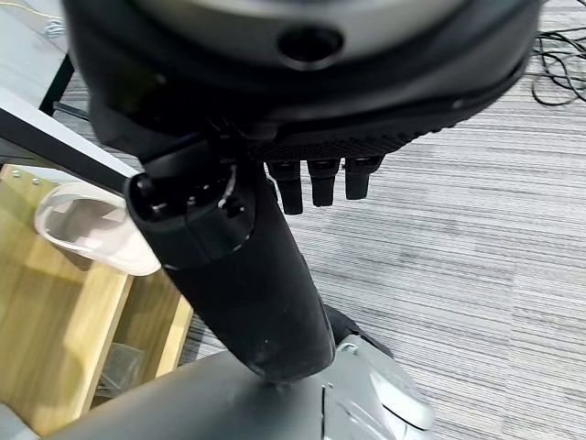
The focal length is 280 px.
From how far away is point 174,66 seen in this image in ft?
0.145

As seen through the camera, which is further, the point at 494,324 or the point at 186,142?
the point at 494,324

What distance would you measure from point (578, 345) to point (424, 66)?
0.628 metres

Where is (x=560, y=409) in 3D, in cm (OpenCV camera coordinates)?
(41.9, 28.0, 42.4)

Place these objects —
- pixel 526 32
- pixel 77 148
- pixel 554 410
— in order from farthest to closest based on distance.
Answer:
pixel 554 410
pixel 77 148
pixel 526 32

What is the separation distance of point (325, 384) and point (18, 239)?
1.878 feet

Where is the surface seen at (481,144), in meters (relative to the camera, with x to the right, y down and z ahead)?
(0.390, -0.176, 0.574)

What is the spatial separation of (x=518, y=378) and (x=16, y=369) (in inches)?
30.91

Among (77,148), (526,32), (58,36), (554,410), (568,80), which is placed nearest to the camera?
(526,32)

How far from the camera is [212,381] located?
95 millimetres

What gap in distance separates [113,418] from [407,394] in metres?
0.258

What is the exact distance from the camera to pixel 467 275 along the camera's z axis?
20.23 inches

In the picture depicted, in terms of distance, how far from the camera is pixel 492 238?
0.520 meters

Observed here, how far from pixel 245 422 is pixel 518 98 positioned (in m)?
0.767

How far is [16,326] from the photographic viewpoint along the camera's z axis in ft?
1.425

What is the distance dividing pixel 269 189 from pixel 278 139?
0.60 inches

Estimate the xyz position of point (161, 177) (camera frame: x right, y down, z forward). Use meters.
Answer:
(-0.029, -0.012, 0.063)

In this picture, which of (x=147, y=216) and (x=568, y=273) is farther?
(x=568, y=273)

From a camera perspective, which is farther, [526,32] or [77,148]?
[77,148]

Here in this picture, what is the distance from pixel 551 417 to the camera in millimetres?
425

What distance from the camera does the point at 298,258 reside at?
0.259ft

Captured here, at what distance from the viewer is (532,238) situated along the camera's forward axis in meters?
0.501

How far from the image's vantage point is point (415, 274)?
539mm
